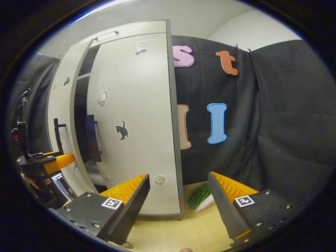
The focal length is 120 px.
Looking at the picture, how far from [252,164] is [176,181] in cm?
80.6

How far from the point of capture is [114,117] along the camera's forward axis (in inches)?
10.84

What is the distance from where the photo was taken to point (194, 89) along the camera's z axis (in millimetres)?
618

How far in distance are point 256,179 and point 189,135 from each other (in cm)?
80.0

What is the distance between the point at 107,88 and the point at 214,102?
0.587 metres

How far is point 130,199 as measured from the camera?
78 millimetres

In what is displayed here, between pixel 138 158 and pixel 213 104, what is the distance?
56.0 centimetres

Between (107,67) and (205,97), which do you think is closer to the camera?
(107,67)

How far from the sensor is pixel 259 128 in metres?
0.657

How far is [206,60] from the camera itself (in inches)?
23.83

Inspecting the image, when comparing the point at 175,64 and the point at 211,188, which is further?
the point at 175,64

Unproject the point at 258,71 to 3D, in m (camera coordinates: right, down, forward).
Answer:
(0.769, -0.560, 0.617)

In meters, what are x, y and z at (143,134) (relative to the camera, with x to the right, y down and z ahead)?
(-0.063, 0.025, 0.284)

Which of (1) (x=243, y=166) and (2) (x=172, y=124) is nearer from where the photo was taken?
(2) (x=172, y=124)

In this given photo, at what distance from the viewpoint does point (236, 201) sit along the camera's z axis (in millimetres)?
59

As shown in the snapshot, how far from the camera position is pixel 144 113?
27.9 cm

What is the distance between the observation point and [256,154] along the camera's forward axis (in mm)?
672

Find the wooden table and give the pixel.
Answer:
(177, 231)
